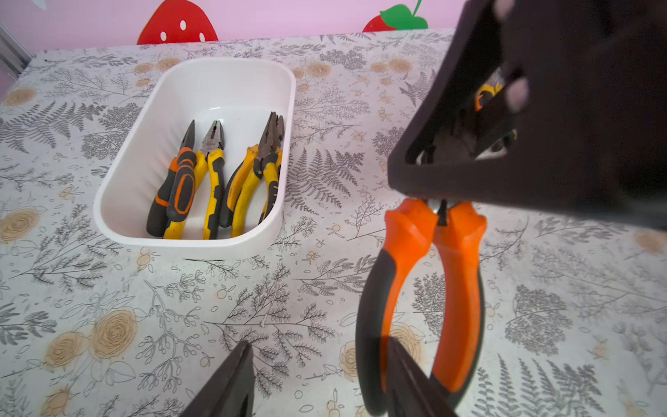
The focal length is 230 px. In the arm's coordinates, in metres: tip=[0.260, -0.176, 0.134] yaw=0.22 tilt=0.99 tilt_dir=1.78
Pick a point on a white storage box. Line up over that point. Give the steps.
White storage box: at (232, 90)
Going straight down, the gripper lands at: (322, 354)
Gap right in the image: about -0.125 m
Gap up in the image: about 0.292 m
Image right, in the arm's axes = (cos(yaw), sin(yaw)) = (cos(0.22), sin(0.22)) = (0.976, 0.218)
Image up, in the arm's axes = (-sin(yaw), cos(yaw)) = (-0.218, 0.976)
Move = gap right * image right + gap up * image up = -0.125 * (0.976, 0.218) + 0.292 * (-0.218, 0.976) = (-0.186, 0.258) m
Goal = tip + move = (0.260, -0.176) + (-0.186, 0.258) = (0.074, 0.082) m
Distance to move = sqrt((-0.186)^2 + 0.258^2) = 0.318 m
Lined up to begin with (within 0.02 m)? 0.318 >= 0.02, so no
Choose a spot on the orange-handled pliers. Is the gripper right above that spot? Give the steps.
Orange-handled pliers: at (455, 229)
Going straight down, the gripper lands at: (322, 354)
Gap right in the image: about 0.045 m
Gap up in the image: about 0.034 m
Image right, in the arm's axes = (cos(yaw), sin(yaw)) = (cos(0.22), sin(0.22)) = (0.976, 0.218)
Image up, in the arm's axes = (-sin(yaw), cos(yaw)) = (-0.218, 0.976)
Move = gap right * image right + gap up * image up = 0.045 * (0.976, 0.218) + 0.034 * (-0.218, 0.976) = (0.037, 0.043) m
Goal = tip + move = (0.260, -0.176) + (0.037, 0.043) = (0.297, -0.133) m
Distance to move = sqrt(0.037^2 + 0.043^2) = 0.057 m
Lined up (within 0.02 m)? 0.057 >= 0.02, so no
